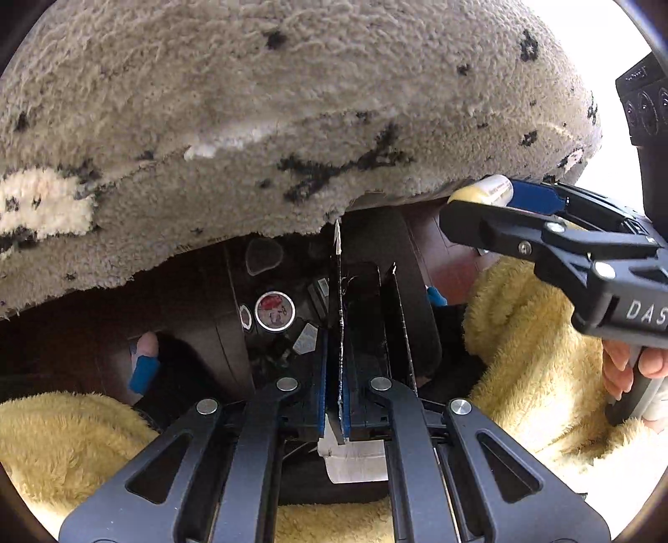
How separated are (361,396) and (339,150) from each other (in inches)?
4.74

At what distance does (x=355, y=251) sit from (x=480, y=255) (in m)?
0.568

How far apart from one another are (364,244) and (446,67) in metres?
0.192

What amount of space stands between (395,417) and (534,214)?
84 millimetres

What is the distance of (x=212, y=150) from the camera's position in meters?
0.091

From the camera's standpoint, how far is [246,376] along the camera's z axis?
0.383 metres

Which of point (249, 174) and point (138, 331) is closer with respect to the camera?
point (249, 174)

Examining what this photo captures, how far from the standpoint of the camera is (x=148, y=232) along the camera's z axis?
11.7 centimetres

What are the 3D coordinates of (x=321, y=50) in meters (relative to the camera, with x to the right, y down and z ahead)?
(-0.005, -0.079, 0.068)

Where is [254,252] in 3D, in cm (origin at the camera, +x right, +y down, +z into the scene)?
(-13.4, -2.6, 41.4)

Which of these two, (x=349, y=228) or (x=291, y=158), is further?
(x=349, y=228)

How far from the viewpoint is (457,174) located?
0.682ft

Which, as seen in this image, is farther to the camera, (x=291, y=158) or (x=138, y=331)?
(x=138, y=331)

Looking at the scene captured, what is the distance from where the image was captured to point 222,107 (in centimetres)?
7.6

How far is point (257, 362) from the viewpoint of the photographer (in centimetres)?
38.2

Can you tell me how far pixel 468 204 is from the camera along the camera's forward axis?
0.295ft

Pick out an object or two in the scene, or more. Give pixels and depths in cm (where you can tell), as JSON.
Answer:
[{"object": "tube", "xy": [484, 189], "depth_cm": 9.8}, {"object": "black trash bag", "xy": [375, 300]}, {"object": "round red-topped cap", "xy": [274, 311], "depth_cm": 40.2}]

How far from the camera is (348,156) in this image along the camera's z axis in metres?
0.140
